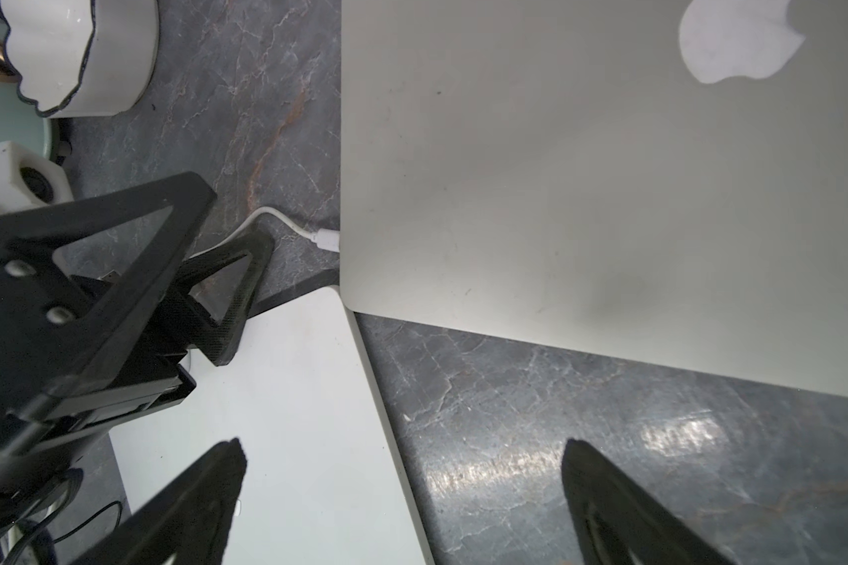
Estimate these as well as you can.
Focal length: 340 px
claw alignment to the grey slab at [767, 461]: Right: 0.13 m / down: 0.03 m
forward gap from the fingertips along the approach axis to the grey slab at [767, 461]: 0.02 m
